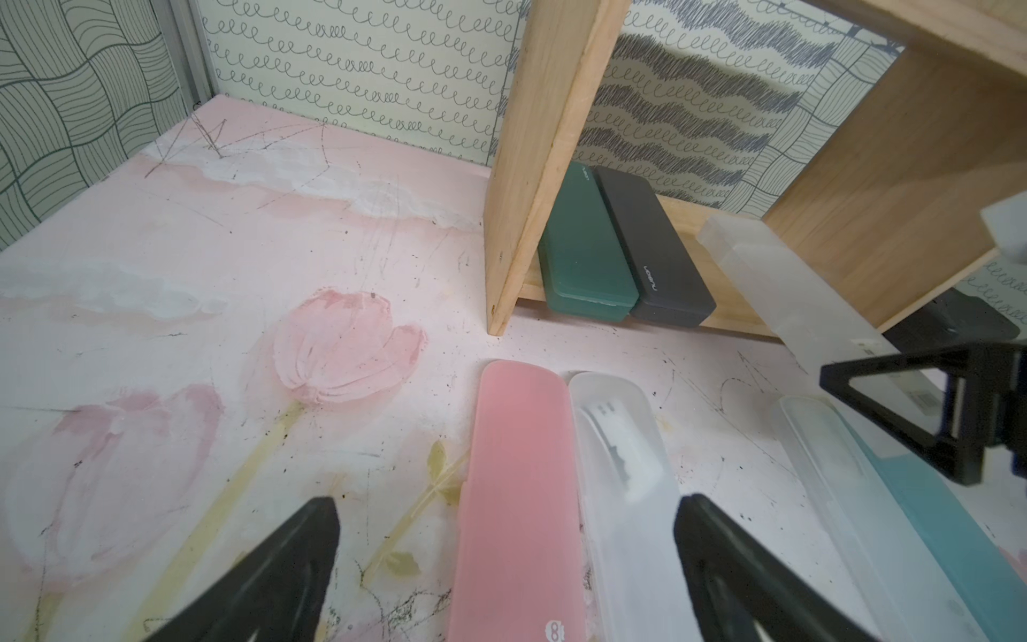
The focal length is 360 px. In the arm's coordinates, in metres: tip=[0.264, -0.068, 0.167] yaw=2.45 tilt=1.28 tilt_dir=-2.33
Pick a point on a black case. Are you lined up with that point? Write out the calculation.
Black case: pixel (675, 299)
Spot straight below the gripper: (439, 618)
Gap right in the picture ≈ 0.153 m
Gap up in the picture ≈ 0.181 m
Picture right, in the arm's axes = (cos(yaw), sin(yaw)) = (cos(2.45), sin(2.45)) = (-0.770, 0.638)
Picture up, in the arm's axes = (-sin(yaw), cos(yaw)) = (-0.638, -0.770)
Move = gap right · picture right + gap up · picture up = 0.153 · (-0.770, 0.638) + 0.181 · (-0.638, -0.770) = (-0.233, -0.042) m
New position = tip + move = (0.264, -0.068) + (-0.233, -0.042) = (0.031, -0.110) m
Distance to move = √((-0.233)² + (-0.042)²) = 0.237 m
Lined up (within 0.02 m)? 0.237 ≥ 0.02, so no
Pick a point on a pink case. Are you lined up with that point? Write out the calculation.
Pink case: pixel (519, 598)
Spot straight below the gripper: (439, 618)
Gap right in the picture ≈ 0.040 m
Gap up in the picture ≈ 0.008 m
Picture right, in the arm's axes = (cos(yaw), sin(yaw)) = (cos(2.45), sin(2.45)) = (-0.770, 0.638)
Picture up, in the arm's axes = (-sin(yaw), cos(yaw)) = (-0.638, -0.770)
Move = gap right · picture right + gap up · picture up = 0.040 · (-0.770, 0.638) + 0.008 · (-0.638, -0.770) = (-0.036, 0.019) m
New position = tip + move = (0.264, -0.068) + (-0.036, 0.019) = (0.228, -0.049) m
Distance to move = √((-0.036)² + 0.019²) = 0.041 m
Lined up (within 0.02 m)? 0.041 ≥ 0.02, so no
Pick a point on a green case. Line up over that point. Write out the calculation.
Green case: pixel (586, 275)
Spot straight below the gripper: (439, 618)
Gap right in the picture ≈ 0.076 m
Gap up in the picture ≈ 0.185 m
Picture right, in the arm's axes = (cos(yaw), sin(yaw)) = (cos(2.45), sin(2.45)) = (-0.770, 0.638)
Picture up, in the arm's axes = (-sin(yaw), cos(yaw)) = (-0.638, -0.770)
Move = gap right · picture right + gap up · picture up = 0.076 · (-0.770, 0.638) + 0.185 · (-0.638, -0.770) = (-0.177, -0.094) m
New position = tip + move = (0.264, -0.068) + (-0.177, -0.094) = (0.087, -0.162) m
Distance to move = √((-0.177)² + (-0.094)²) = 0.200 m
Lined up to begin with (within 0.02 m)? 0.200 ≥ 0.02, so no
